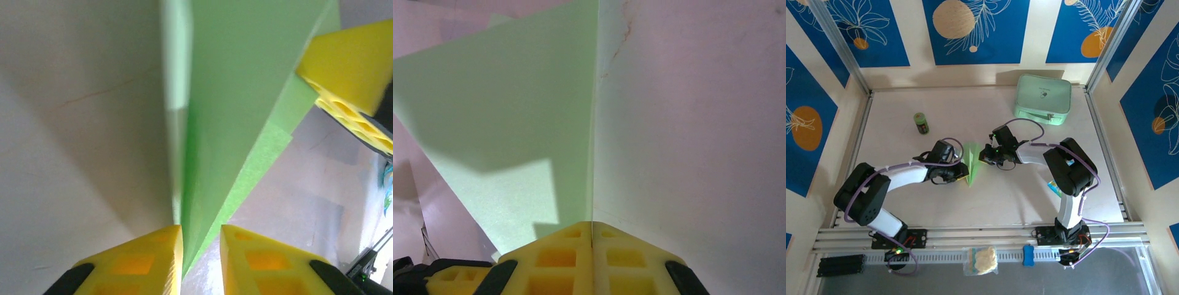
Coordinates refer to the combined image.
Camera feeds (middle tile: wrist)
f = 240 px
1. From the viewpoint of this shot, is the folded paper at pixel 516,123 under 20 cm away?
yep
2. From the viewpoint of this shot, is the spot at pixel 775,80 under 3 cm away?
nope
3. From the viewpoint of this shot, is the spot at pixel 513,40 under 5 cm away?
nope
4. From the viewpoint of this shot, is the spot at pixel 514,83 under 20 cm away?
yep
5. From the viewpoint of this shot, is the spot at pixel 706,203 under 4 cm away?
nope
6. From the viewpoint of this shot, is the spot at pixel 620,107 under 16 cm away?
yep
